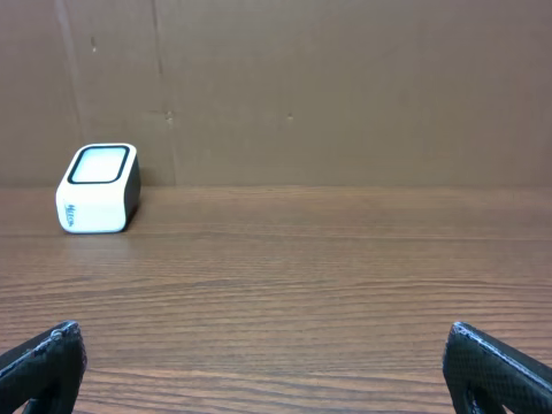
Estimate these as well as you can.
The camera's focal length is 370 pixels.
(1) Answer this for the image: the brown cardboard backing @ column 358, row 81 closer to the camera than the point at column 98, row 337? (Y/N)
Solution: N
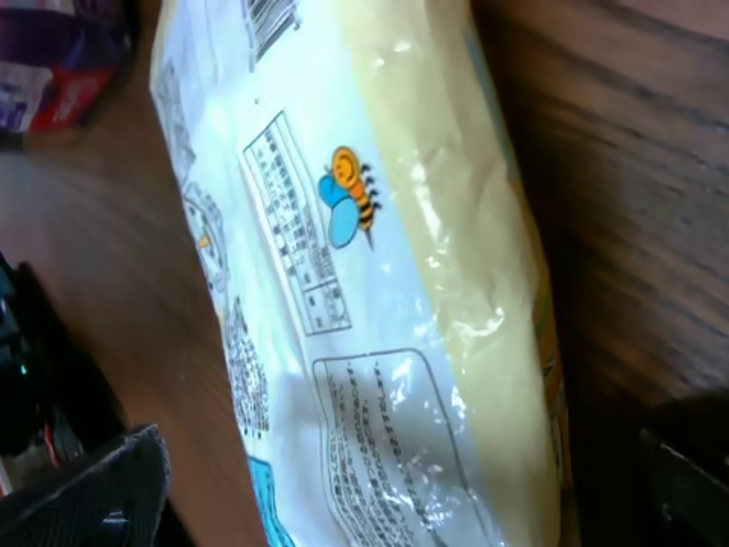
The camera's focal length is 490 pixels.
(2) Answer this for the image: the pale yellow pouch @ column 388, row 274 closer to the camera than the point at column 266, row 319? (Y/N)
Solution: Y
